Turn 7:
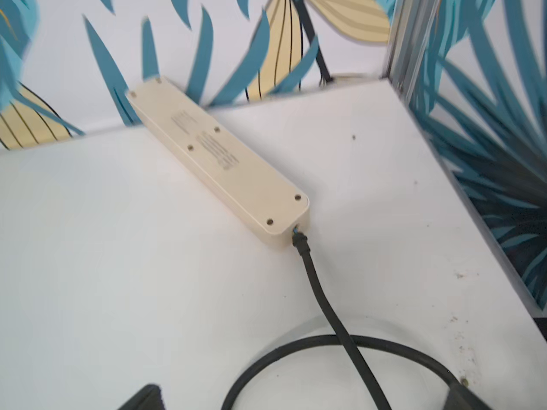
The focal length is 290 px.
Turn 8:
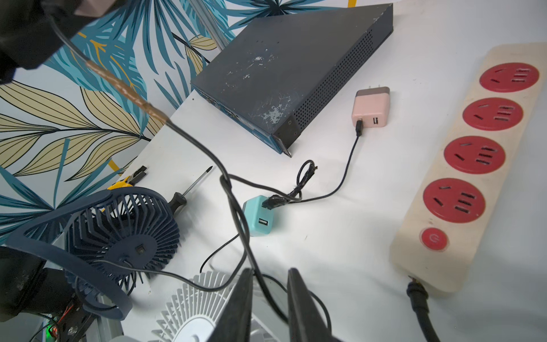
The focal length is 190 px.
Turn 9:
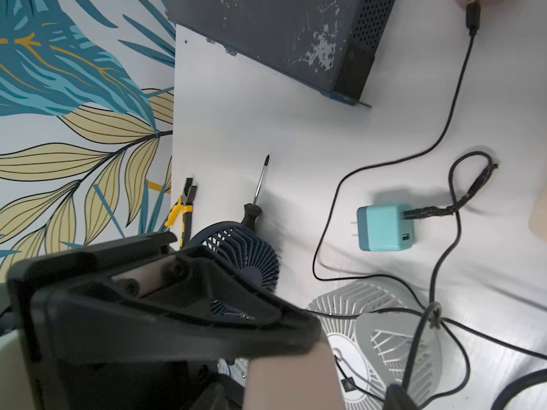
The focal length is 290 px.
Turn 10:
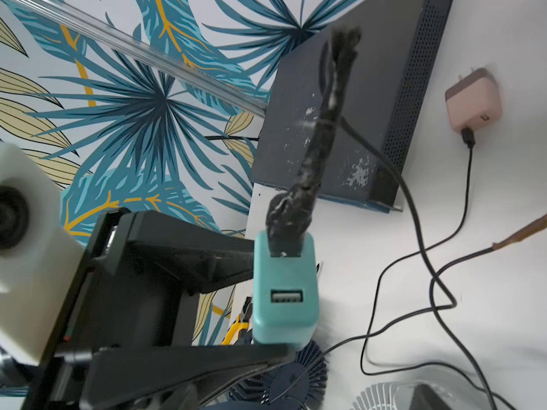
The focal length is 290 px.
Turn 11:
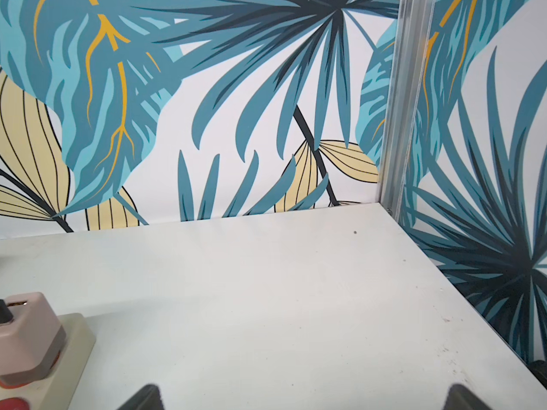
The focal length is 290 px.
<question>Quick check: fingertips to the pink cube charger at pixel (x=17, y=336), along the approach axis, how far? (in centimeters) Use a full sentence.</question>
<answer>Along the gripper's pointing direction, the pink cube charger at pixel (x=17, y=336) lies ahead of the fingertips by 7.8 centimetres.</answer>
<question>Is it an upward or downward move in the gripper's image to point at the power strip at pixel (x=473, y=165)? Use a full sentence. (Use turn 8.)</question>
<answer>To line up on the power strip at pixel (x=473, y=165), the camera view shows the gripper should go up.</answer>
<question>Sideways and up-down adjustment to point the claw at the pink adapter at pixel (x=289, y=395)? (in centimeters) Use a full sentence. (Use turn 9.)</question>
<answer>Pointing the fingers straight at the pink adapter at pixel (x=289, y=395) calls for a shift of 0.4 centimetres left and 2.1 centimetres up.</answer>
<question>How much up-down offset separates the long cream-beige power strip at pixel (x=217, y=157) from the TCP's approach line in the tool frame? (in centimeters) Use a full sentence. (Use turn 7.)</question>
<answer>The vertical component of the long cream-beige power strip at pixel (x=217, y=157)'s offset from the gripper axis, in the wrist image, is 2.5 centimetres up.</answer>
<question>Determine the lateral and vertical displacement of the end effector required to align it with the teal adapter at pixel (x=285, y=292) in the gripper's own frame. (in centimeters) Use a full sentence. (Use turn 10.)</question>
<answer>To aim the arm at the teal adapter at pixel (x=285, y=292), jog it 0.7 centimetres left and 1.8 centimetres up.</answer>
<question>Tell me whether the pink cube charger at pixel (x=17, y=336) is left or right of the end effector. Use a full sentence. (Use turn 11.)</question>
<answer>With the gripper as reference, the pink cube charger at pixel (x=17, y=336) sits to the left.</answer>
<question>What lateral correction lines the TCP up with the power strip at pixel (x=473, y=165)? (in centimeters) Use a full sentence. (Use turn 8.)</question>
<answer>The lateral move that lines the hand up with the power strip at pixel (x=473, y=165) is 17.1 centimetres right.</answer>
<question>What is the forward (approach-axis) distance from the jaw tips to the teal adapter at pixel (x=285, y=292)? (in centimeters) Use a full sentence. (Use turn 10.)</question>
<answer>The teal adapter at pixel (x=285, y=292) lies ahead of the gripper tips, along the gripper axis, by 3.0 centimetres.</answer>
